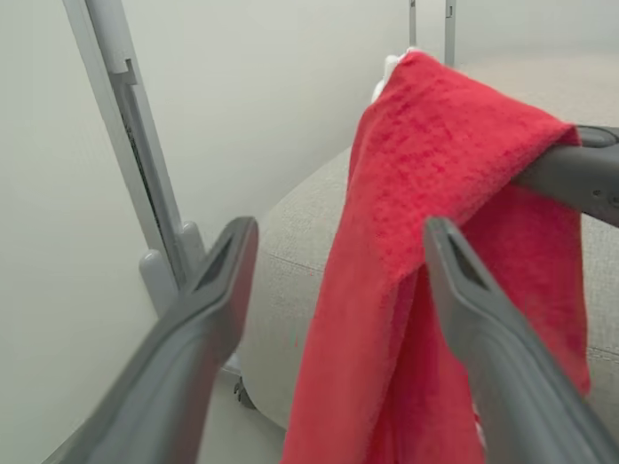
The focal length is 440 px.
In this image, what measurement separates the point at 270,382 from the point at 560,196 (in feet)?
1.356

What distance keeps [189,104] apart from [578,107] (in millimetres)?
586

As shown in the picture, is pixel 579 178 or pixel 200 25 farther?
pixel 200 25

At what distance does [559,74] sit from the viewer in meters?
0.787

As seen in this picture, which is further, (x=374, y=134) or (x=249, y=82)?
(x=249, y=82)

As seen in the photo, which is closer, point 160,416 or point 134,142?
point 160,416

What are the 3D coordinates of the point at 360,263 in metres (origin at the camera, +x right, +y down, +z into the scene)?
(0.017, 0.010, 0.148)

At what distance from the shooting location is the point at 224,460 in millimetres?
633

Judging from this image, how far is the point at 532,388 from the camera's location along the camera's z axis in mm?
60

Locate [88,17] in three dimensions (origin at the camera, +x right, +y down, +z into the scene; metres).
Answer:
(-0.262, -0.255, 0.516)

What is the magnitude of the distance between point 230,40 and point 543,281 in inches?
26.86

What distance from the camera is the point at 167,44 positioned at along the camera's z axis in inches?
24.39

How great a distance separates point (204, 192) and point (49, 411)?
364 millimetres

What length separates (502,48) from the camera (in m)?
1.261

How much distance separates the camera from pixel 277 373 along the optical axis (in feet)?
1.545

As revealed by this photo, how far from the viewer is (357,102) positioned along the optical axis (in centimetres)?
113.8

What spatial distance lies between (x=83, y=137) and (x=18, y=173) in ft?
0.280

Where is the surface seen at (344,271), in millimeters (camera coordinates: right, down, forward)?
(12, 14, 153)

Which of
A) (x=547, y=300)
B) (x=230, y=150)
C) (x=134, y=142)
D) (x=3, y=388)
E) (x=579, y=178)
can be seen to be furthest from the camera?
(x=230, y=150)

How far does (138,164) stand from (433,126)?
1.857ft

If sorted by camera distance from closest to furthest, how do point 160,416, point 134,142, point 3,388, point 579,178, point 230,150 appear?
point 160,416 → point 579,178 → point 3,388 → point 134,142 → point 230,150

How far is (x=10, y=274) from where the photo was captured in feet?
1.652

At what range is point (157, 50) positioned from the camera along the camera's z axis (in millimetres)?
610
